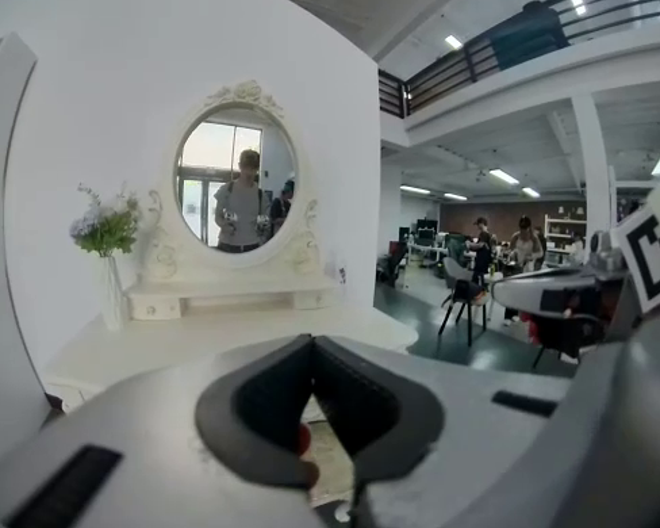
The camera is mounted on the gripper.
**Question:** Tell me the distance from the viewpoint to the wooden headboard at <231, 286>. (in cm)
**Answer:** No wooden headboard in view, so I can't say.

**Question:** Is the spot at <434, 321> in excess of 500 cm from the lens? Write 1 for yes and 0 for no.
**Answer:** 0

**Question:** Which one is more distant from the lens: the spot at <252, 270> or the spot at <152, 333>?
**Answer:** That's the spot at <252, 270>.

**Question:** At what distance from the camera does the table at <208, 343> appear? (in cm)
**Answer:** Roughly 47.8 cm.

